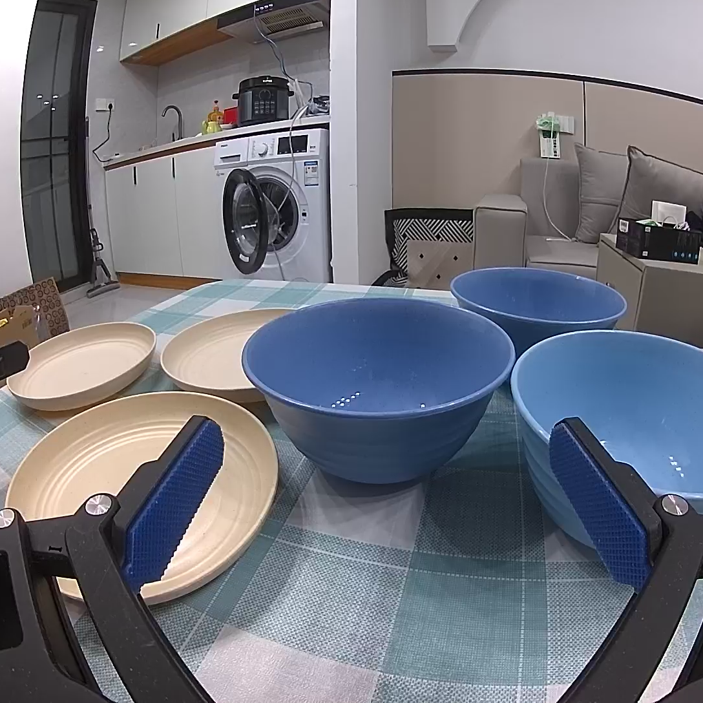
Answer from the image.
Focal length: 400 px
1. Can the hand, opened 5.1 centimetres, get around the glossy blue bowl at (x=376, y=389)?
no
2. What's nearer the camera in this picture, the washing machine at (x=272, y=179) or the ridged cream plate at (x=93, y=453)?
the ridged cream plate
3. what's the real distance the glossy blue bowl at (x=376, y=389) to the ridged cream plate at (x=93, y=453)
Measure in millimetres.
238 millimetres
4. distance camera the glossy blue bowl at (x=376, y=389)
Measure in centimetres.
30.7 centimetres
